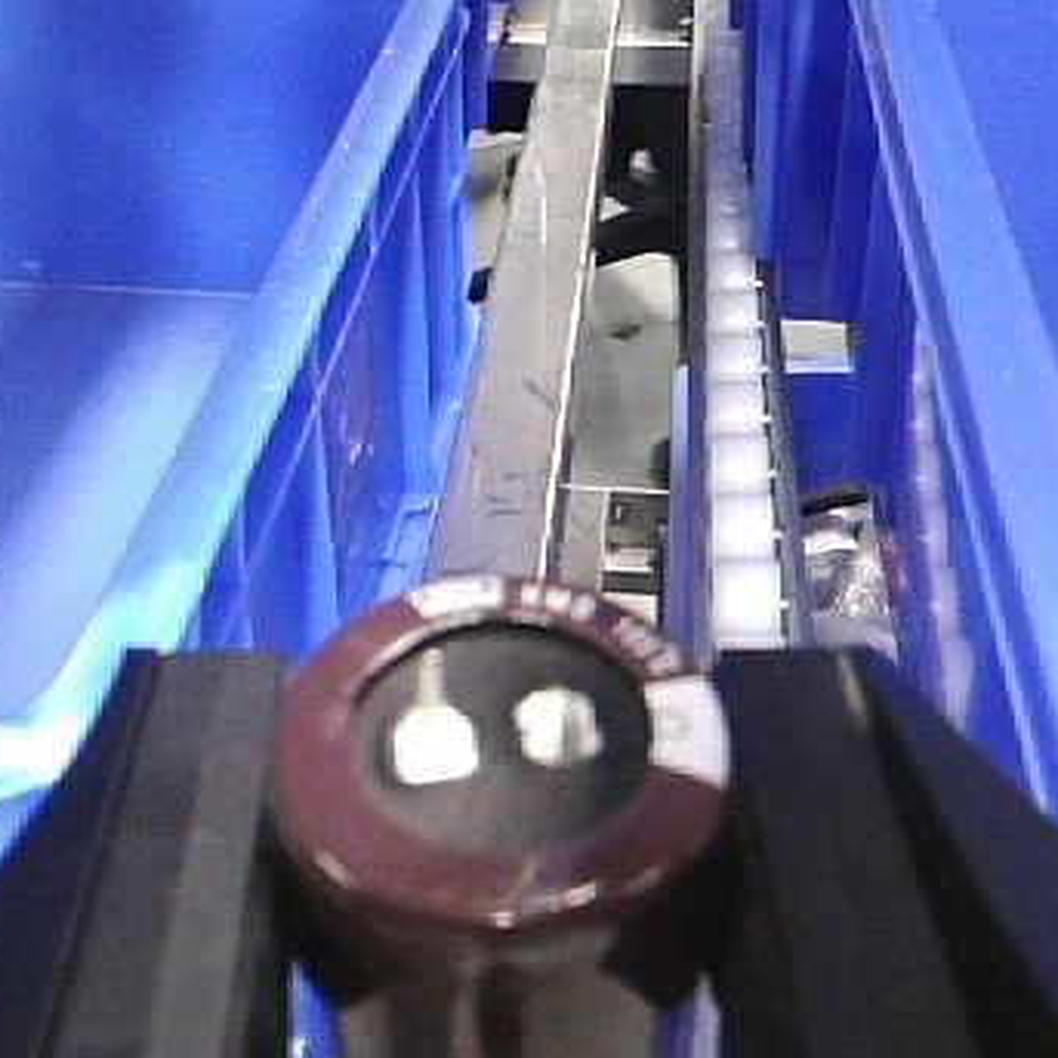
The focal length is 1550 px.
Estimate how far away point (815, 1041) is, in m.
0.078
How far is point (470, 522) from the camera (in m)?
0.500
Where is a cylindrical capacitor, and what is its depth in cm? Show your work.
Location: (501, 751)
Edges: (291, 855), (704, 855)
Apparent size = 704 − 291 = 413 px
Physical size ≈ 2.4 cm
Distance = focal length × physical size ÷ apparent size = 1550 × 2.4 ÷ 413 = 9.0 cm
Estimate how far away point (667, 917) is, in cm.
9.1
